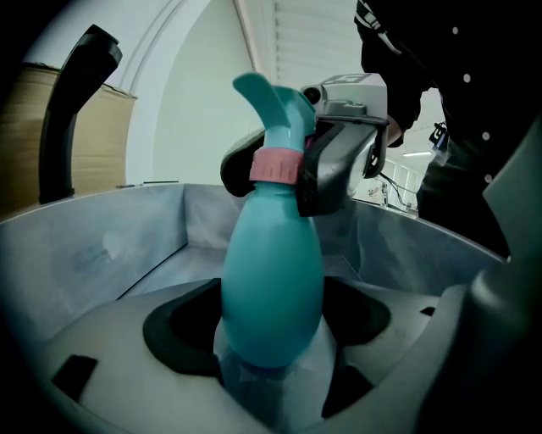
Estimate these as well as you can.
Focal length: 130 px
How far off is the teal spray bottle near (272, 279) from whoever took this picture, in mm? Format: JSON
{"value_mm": 54}
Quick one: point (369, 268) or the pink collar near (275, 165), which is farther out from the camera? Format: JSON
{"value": "point (369, 268)"}
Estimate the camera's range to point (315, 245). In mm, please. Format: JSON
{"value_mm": 64}
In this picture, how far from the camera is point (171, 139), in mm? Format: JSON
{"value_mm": 478}
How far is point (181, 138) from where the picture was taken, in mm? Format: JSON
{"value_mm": 546}
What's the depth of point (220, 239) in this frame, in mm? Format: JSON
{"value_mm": 249}
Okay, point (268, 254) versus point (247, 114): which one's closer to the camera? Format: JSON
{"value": "point (268, 254)"}
